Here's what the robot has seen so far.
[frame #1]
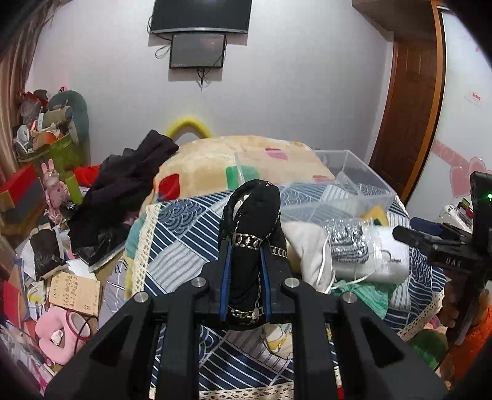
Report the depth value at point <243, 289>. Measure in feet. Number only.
0.3
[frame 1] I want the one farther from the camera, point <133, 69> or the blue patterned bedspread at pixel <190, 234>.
point <133, 69>
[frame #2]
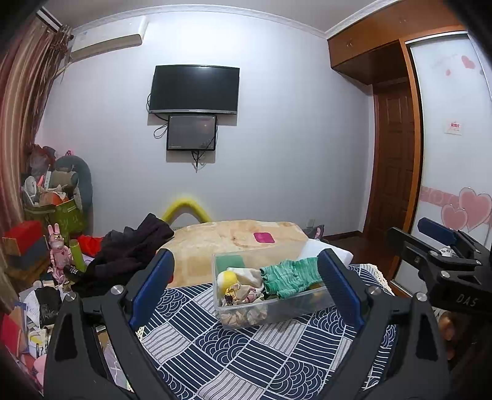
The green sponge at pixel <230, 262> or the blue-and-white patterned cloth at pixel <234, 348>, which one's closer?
blue-and-white patterned cloth
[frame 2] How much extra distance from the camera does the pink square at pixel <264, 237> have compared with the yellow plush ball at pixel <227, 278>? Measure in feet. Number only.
1.8
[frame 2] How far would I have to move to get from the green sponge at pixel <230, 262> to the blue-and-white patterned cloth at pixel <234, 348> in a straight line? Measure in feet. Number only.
0.6
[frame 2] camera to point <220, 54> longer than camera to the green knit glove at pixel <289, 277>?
yes
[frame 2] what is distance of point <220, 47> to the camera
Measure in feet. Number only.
4.3
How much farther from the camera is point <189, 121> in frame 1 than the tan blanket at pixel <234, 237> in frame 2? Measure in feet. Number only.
1.7
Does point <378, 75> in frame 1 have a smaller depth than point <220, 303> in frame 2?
no
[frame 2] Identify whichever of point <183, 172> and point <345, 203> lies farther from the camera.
point <345, 203>
